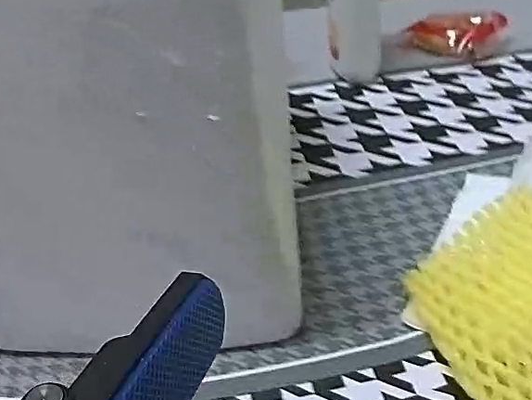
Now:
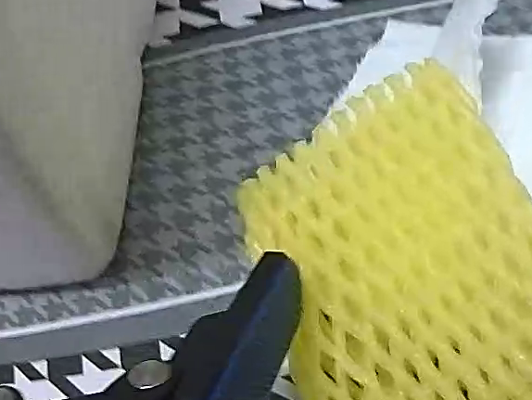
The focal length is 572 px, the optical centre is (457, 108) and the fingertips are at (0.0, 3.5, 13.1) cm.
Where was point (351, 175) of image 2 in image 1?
[484, 258]
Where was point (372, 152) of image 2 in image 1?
[494, 243]
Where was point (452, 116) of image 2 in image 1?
out of view
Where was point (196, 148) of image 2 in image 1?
[346, 257]
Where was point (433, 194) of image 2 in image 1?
out of view
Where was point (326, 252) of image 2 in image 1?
[474, 306]
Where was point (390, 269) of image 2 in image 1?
[517, 313]
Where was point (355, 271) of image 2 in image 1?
[493, 316]
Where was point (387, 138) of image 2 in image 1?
[502, 233]
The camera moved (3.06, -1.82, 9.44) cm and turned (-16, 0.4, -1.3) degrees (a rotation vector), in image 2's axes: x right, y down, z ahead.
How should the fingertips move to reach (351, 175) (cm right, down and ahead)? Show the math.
In image 1: (484, 258)
Lens distortion: small
Corrected for the turn = (484, 258) rotated by (16, -0.4, 1.3) degrees = (478, 95)
Shift in x = 478 - 351 = 127 px
Pixels from centre = 478 - 457 = 21 px
Depth = (focal length × move right - pixels from centre × move ahead) / shift = (572 × 3.06 - 21 × 9.44) / 127 = (1750.32 - 198.24) / 127 = 1552.08 / 127 = 12.2 cm
Right of the camera = (x - centre x) × depth / focal length = (351 - 457) × 12.2 / 572 = -2.3 cm
Down from the camera = (y - centre y) × depth / focal length = (175 - 108) × 12.2 / 572 = 1.4 cm
Offset = (right, down, depth) - fingertips = (-2.3, 1.4, 12.2) - (0.0, 3.5, 13.1) = (-2.3, -2.1, -0.9) cm
Between the fingers? no
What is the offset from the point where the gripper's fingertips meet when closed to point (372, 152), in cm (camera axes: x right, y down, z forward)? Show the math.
In image 1: (494, 243)
Lens distortion: small
Corrected for the turn = (494, 243) rotated by (16, -0.4, 1.3) degrees = (488, 82)
Shift in x = 488 - 372 = 116 px
Pixels from centre = 488 - 457 = 31 px
Depth = (focal length × move right - pixels from centre × move ahead) / shift = (572 × 3.06 - 31 × 9.44) / 116 = (1750.32 - 292.64) / 116 = 1457.68 / 116 = 12.6 cm
Right of the camera = (x - centre x) × depth / focal length = (372 - 457) × 12.6 / 572 = -1.9 cm
Down from the camera = (y - centre y) × depth / focal length = (152 - 108) × 12.6 / 572 = 1.0 cm
Offset = (right, down, depth) - fingertips = (-1.9, 1.0, 12.6) - (0.0, 3.5, 13.1) = (-1.9, -2.5, -0.5) cm
Between the fingers? no
